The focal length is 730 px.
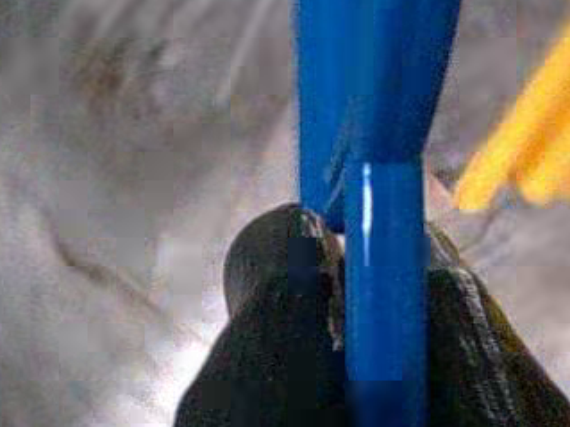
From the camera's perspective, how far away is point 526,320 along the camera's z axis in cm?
91.3

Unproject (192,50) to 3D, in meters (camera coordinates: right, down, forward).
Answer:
(-0.135, -0.234, 1.056)

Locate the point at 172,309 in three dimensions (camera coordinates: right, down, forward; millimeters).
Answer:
(-132, 114, 847)

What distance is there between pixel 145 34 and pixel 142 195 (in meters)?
0.275

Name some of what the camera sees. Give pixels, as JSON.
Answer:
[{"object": "blurred blue plastic hanger", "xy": [386, 79]}]

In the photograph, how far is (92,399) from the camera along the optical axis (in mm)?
785

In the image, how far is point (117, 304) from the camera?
840mm

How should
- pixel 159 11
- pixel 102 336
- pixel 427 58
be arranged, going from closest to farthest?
pixel 427 58 → pixel 102 336 → pixel 159 11

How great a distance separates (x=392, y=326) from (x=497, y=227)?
971 millimetres

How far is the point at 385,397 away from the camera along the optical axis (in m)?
0.060

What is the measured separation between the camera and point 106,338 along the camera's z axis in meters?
0.820

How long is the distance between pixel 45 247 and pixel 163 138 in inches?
8.38

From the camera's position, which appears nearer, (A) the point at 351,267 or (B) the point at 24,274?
(A) the point at 351,267

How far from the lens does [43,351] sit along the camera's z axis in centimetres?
80.5

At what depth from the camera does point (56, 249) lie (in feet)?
2.824

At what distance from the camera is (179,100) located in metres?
1.003

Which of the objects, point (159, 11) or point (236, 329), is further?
point (159, 11)

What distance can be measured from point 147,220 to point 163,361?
7.13 inches
